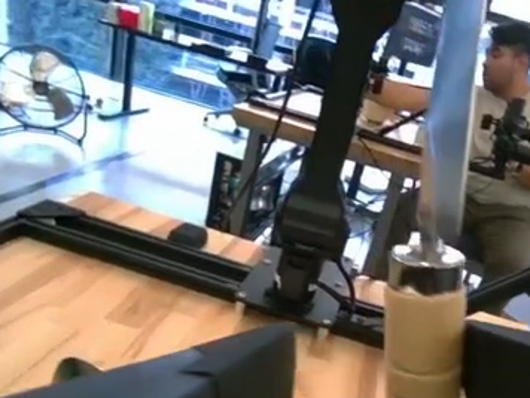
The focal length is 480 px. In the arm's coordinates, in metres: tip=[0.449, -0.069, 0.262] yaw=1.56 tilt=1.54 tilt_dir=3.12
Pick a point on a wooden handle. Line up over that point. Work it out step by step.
Wooden handle: pixel (423, 316)
Going straight down, the gripper lands at: (379, 345)
Gap right in the image: about 0.003 m
Gap up in the image: about -0.010 m (measured parallel to the ground, though from here the point appears above the landing spot)
Image right, in the arm's axes = (cos(yaw), sin(yaw)) = (cos(1.56), sin(1.56)) = (0.011, 1.000)
Image up, in the arm's axes = (-sin(yaw), cos(yaw)) = (-1.000, 0.011)
Move = gap right * image right + gap up * image up = 0.003 * (0.011, 1.000) + (-0.010) * (-1.000, 0.011) = (0.010, 0.003) m
Target = tip + move = (0.449, -0.069) + (0.010, 0.003) = (0.459, -0.066) m
Distance to move = sqrt(0.010^2 + 0.003^2) = 0.010 m
Already lined up (within 0.02 m)? 0.010 < 0.02, so yes
